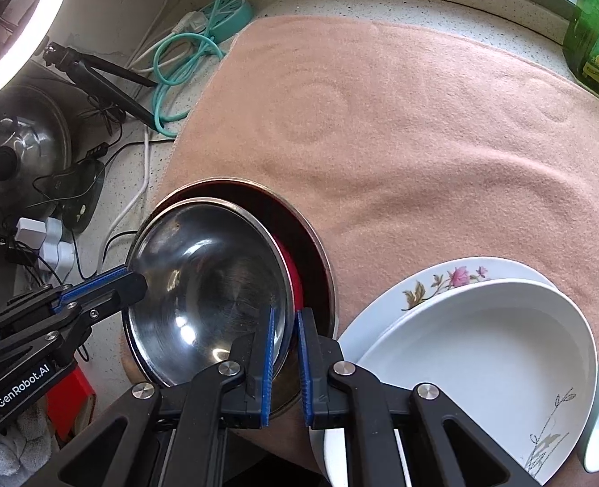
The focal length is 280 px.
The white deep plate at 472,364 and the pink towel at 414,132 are 0.17 metres apart.
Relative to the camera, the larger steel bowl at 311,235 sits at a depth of 0.13 metres.
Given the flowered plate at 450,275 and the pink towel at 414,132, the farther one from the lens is the pink towel.
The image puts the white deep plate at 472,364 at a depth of 0.13 metres.
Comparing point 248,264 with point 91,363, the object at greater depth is point 91,363.
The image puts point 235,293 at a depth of 0.16 metres.
